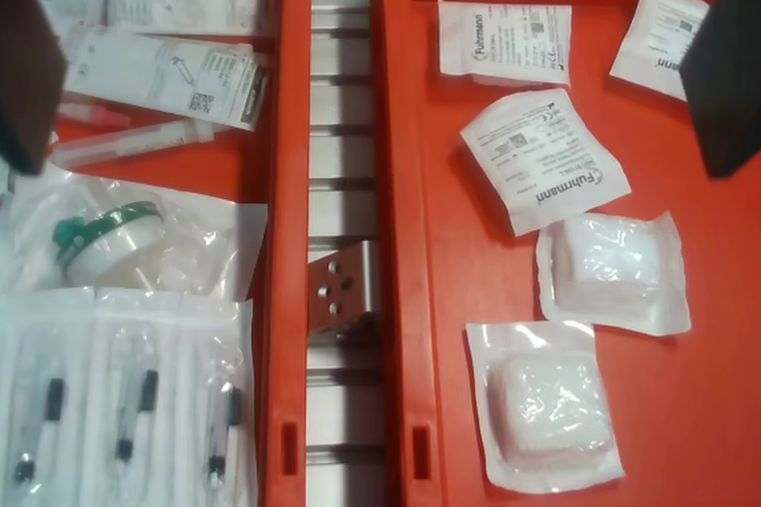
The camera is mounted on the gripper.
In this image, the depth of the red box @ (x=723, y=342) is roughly 453 mm.
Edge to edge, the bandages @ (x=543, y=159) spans 69 mm.
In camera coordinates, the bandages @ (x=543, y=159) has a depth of 472 mm.
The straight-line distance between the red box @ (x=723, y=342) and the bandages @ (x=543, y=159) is 140 mm.
